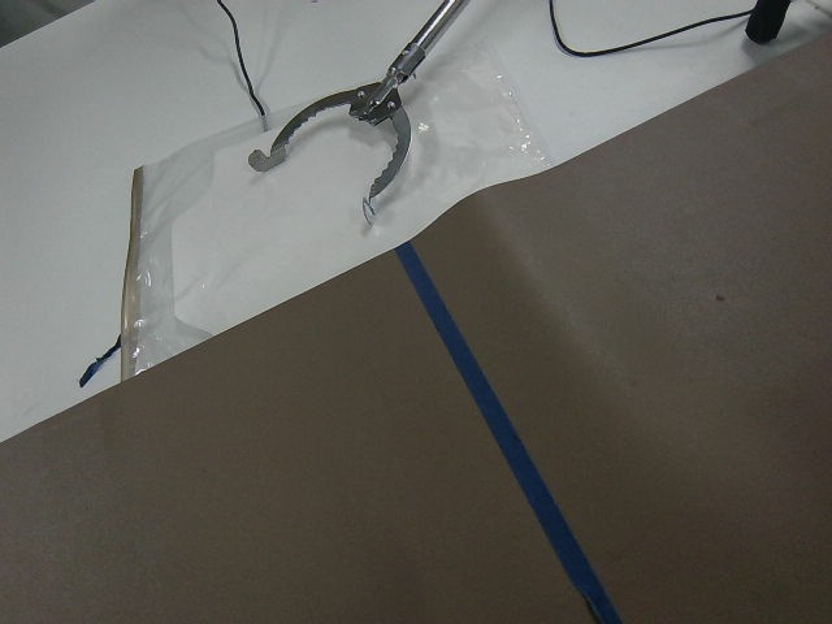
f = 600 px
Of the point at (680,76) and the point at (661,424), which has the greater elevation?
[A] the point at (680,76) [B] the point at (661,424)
B
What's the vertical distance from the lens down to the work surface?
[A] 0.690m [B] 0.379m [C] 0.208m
B
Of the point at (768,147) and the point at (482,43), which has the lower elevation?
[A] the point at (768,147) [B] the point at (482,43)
B
